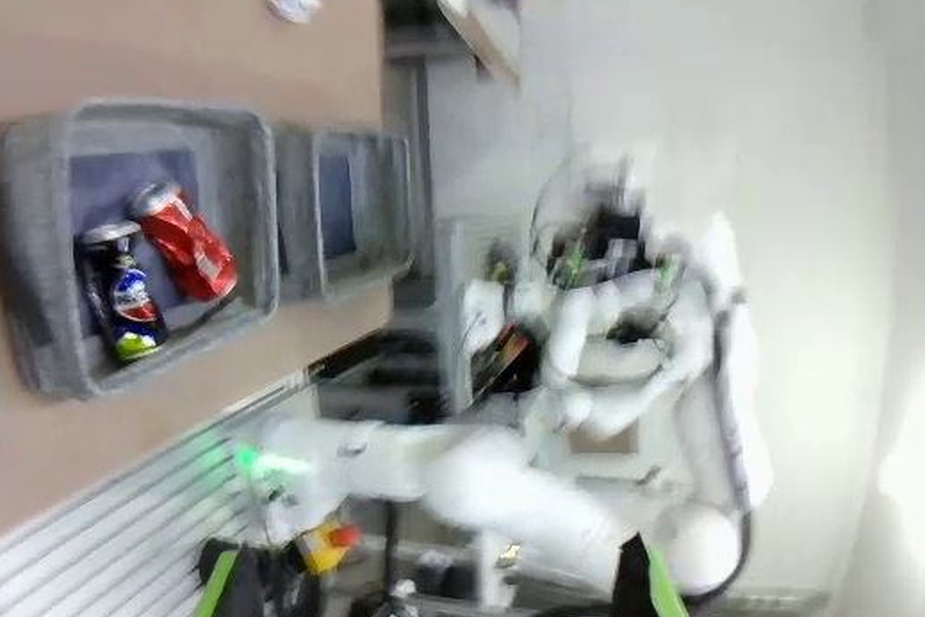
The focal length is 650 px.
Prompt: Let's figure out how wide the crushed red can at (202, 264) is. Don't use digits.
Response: five centimetres

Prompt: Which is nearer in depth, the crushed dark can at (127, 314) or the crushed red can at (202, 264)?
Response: the crushed dark can

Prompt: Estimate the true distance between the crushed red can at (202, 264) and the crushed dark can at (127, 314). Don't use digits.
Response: eleven centimetres

